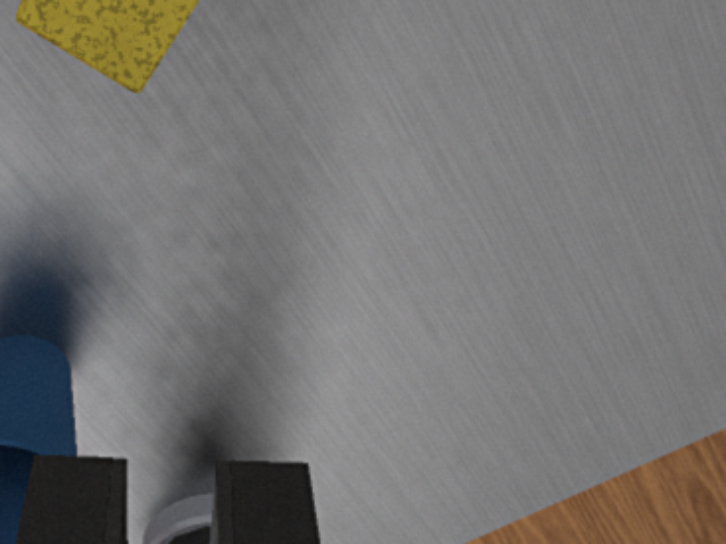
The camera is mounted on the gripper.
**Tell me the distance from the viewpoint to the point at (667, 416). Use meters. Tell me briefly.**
The depth is 0.563 m.

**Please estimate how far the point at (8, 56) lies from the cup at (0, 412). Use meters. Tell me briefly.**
0.157 m

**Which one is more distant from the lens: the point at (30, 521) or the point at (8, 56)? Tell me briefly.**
The point at (8, 56) is the more distant one.

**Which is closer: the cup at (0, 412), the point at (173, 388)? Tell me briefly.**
That would be the cup at (0, 412).

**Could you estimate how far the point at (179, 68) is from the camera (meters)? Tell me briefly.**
0.395 m, roughly.

